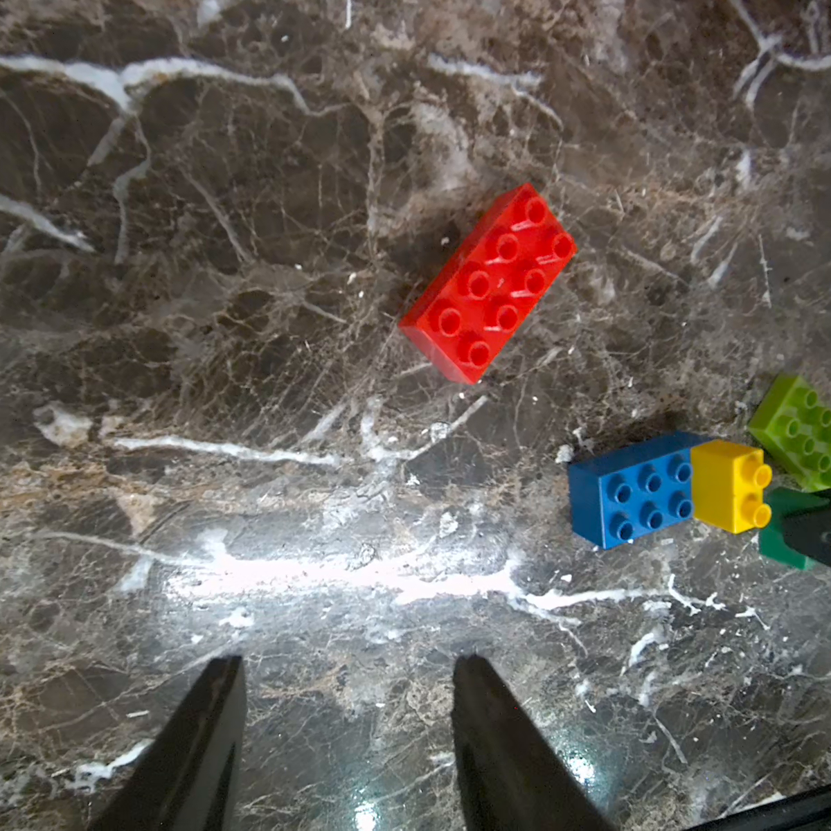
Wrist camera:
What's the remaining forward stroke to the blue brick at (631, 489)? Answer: 4.0 in along the approach axis.
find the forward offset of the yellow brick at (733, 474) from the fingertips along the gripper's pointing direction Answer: 3.8 in or so.
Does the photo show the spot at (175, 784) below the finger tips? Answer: Yes.
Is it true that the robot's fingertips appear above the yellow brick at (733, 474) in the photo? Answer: No.
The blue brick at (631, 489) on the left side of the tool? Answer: no
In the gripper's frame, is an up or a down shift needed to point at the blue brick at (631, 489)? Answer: Move down.
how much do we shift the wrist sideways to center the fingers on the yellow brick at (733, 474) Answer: Roughly 6.2 in right.
